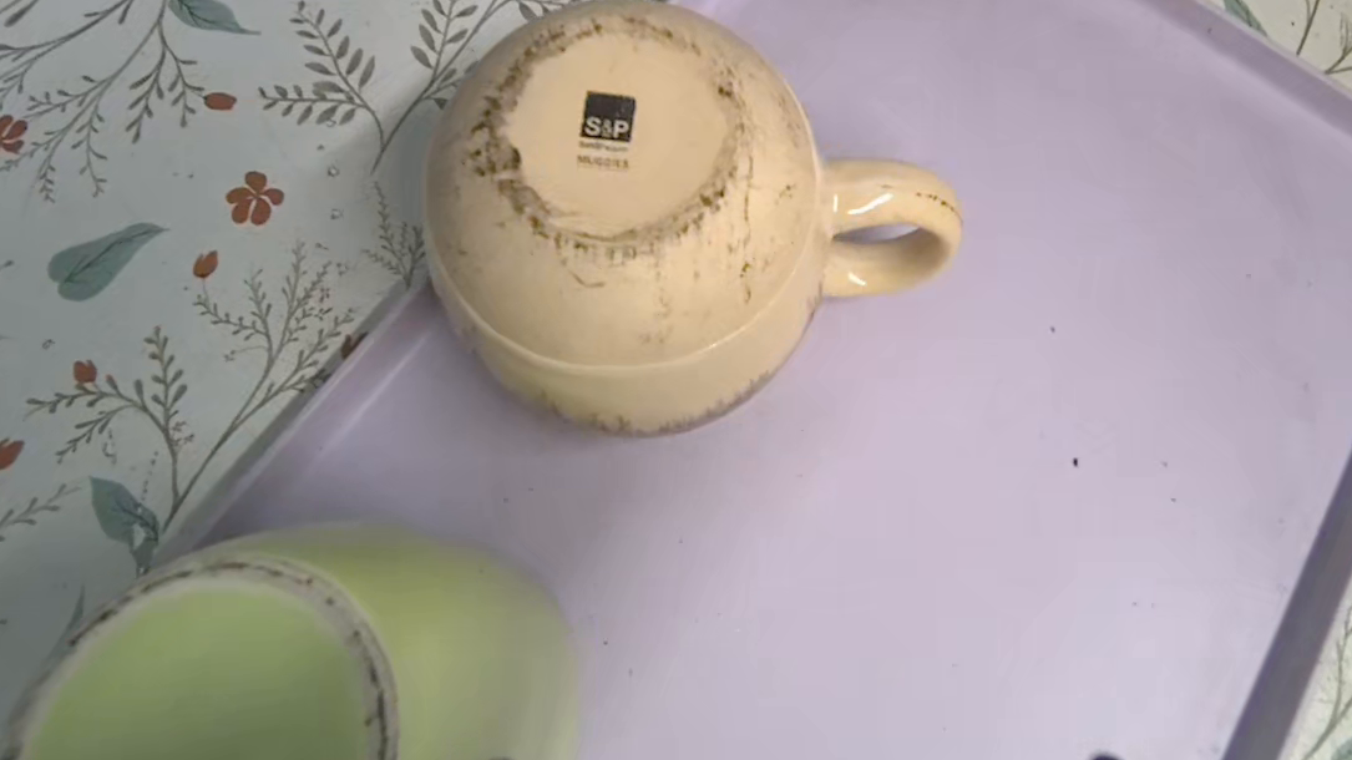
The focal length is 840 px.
If a hand at the photo's centre reaches for the green mug at x=253, y=730, does it go right or left?
Answer: left
Which side should I shove the green mug at x=253, y=730 from, right or left, so it slides out of the frame across the more distant side edge?
Answer: left
If this photo were flipped upside down, would the green mug at x=253, y=730 appear below the beige mug at x=643, y=217?
Answer: no
